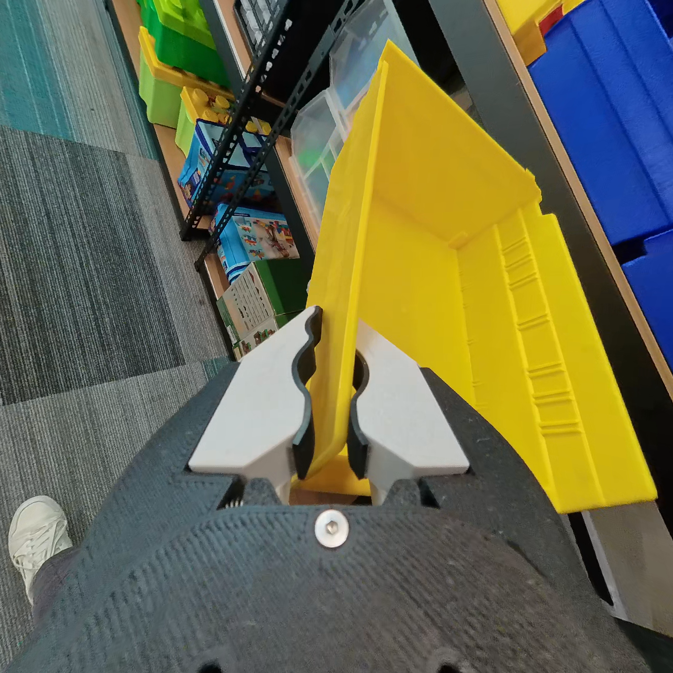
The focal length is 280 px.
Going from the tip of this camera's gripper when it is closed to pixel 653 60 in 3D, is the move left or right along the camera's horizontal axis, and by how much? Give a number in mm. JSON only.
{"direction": "right", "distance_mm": 342}

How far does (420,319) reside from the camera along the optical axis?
0.912 ft

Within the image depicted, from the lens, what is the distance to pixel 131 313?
3.309 ft

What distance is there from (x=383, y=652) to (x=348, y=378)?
0.219 ft

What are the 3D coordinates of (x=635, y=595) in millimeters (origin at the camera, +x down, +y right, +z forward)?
(385, 446, 421)

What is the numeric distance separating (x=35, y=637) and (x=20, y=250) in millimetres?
1281

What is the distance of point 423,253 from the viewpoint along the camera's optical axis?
0.311m

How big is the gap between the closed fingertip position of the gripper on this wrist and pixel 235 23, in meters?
1.058

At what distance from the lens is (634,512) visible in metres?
0.460

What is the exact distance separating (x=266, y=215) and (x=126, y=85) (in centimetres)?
86.6

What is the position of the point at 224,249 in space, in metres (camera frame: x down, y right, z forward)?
(-0.335, -0.428, 1.080)

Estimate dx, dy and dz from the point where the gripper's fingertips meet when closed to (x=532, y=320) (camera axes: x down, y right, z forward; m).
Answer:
(0.000, 0.177, 0.103)

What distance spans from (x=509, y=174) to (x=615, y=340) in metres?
0.260

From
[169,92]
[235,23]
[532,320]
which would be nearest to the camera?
[532,320]

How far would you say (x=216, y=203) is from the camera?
3.708 feet

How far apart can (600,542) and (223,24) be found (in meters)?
1.349

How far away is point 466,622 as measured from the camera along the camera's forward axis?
0.040m

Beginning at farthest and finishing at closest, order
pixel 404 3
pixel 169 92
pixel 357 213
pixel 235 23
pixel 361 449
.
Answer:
1. pixel 169 92
2. pixel 235 23
3. pixel 404 3
4. pixel 357 213
5. pixel 361 449

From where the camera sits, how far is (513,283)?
282 mm

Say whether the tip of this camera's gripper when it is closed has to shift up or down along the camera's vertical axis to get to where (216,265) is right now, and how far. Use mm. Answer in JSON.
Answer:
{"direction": "up", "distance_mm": 281}

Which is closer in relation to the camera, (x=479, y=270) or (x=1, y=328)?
(x=479, y=270)

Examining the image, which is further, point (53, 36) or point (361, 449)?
point (53, 36)

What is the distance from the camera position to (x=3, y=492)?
2.334 ft

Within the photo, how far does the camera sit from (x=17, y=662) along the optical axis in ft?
0.132

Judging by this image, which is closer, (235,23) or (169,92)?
(235,23)

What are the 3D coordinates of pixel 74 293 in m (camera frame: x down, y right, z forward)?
(-0.140, -0.855, 0.923)

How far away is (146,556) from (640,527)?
0.703 meters
